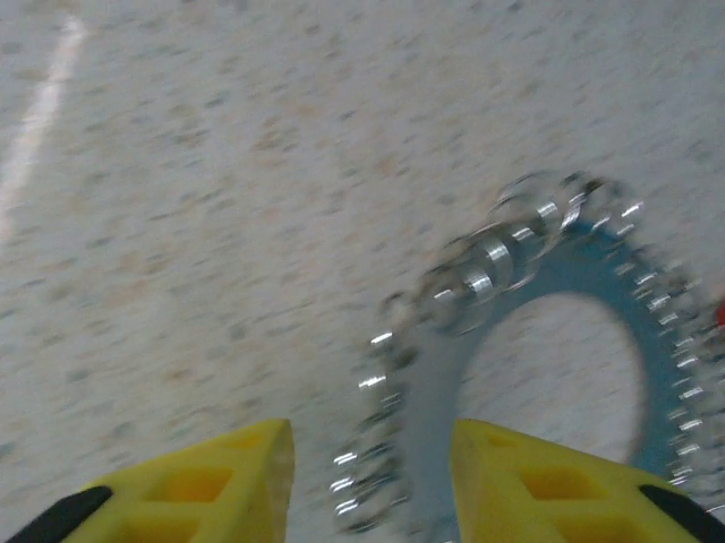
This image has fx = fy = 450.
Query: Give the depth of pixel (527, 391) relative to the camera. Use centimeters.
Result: ~15.6cm
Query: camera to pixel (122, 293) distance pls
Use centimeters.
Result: ~11.2cm
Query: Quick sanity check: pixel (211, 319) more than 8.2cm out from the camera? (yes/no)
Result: Yes
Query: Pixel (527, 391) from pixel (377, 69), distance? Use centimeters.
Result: ~11.9cm
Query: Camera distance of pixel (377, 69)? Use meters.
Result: ~0.134m
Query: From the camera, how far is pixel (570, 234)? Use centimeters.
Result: ~16.1cm
